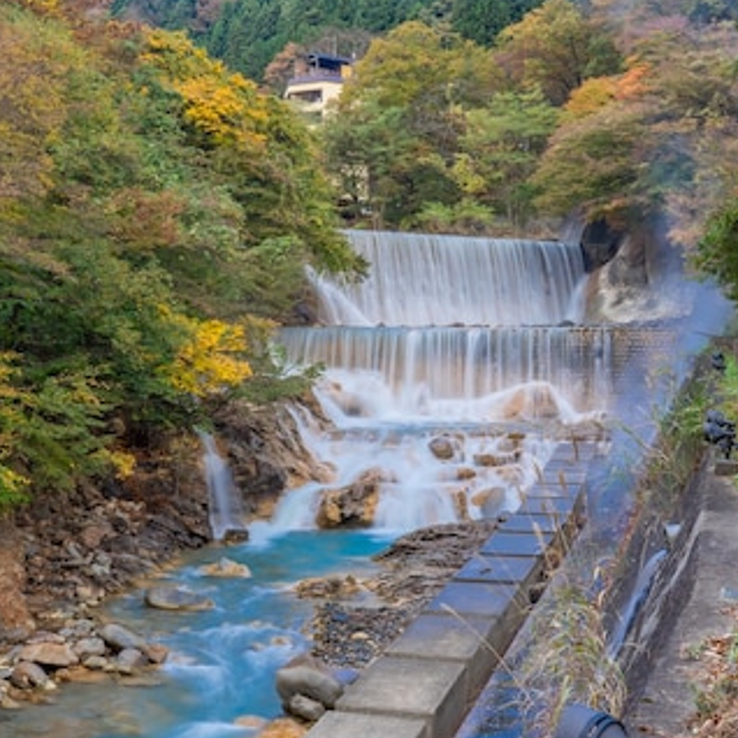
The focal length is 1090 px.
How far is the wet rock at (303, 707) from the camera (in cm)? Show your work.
Edges: (287, 699), (323, 715)
True size ~ 31.4 cm
Size in pixels = sqrt((323 - 287)**2 + (715 - 699)**2) = 39 px
Distance from the camera = focal length * true size / size in pixels = 1090 * 31.4 / 39 = 877.6 cm
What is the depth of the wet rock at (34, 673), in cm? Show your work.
Edges: (10, 673), (53, 682)
True size ~ 36.9 cm
Size in pixels = sqrt((53 - 10)**2 + (682 - 673)**2) = 44 px
Distance from the camera = focal length * true size / size in pixels = 1090 * 36.9 / 44 = 914.1 cm
